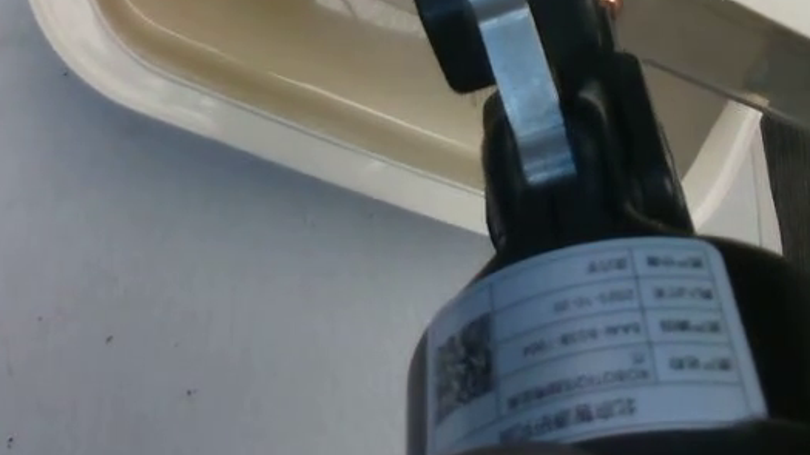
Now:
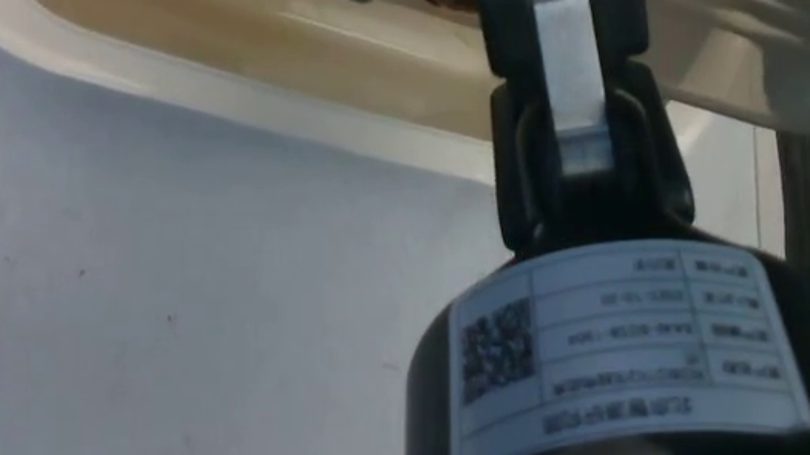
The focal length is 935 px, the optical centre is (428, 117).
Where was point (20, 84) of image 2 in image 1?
[75, 147]
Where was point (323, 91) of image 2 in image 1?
[367, 146]
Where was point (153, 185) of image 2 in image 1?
[187, 254]
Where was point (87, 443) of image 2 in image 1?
out of view
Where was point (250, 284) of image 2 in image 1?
[271, 361]
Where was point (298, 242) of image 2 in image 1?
[320, 321]
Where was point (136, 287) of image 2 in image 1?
[160, 356]
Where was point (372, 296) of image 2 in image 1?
[388, 382]
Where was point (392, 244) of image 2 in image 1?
[411, 328]
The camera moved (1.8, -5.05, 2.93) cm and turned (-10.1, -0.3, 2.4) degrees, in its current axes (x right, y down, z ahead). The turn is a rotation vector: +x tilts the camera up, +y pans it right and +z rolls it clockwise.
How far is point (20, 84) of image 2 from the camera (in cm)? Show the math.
In image 1: (75, 147)
Lens distortion: small
With the camera's turn undone = (75, 147) rotated by (10.1, 0.3, -2.4) degrees = (76, -4)
Shift in y = -4 − 84 = -88 px
Pixels from centre = -4 − 117 = -121 px
Depth = (focal length × move down − pixels from centre × move ahead) / shift = (935 × (-5.05) − (-121) × 2.93) / (-88) = (-4721.75 − (-354.53)) / (-88) = -4367.22 / (-88) = 49.6 cm
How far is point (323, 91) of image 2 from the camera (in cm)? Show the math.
In image 1: (367, 146)
Lens distortion: small
With the camera's turn undone = (367, 146) rotated by (10.1, 0.3, -2.4) degrees = (369, -17)
Shift in y = -17 − 91 = -108 px
Pixels from centre = -17 − 117 = -134 px
Depth = (focal length × move down − pixels from centre × move ahead) / shift = (935 × (-5.05) − (-134) × 2.93) / (-108) = (-4721.75 − (-392.62)) / (-108) = -4329.13 / (-108) = 40.1 cm
